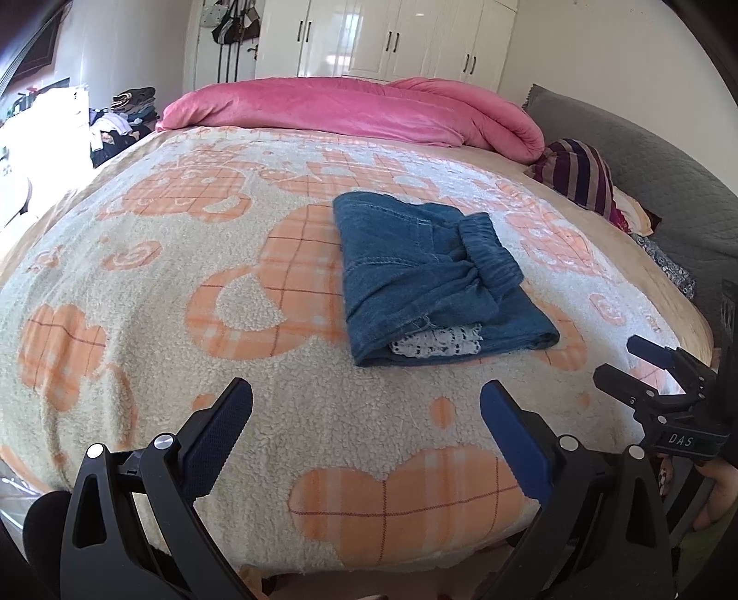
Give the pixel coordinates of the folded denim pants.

[431, 276]

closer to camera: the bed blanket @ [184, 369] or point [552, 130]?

The bed blanket @ [184, 369].

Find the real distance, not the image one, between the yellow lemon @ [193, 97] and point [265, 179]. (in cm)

Not in the image.

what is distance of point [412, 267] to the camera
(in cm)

Around 19.3 centimeters.

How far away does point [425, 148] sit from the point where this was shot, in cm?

Around 78.4 centimeters.

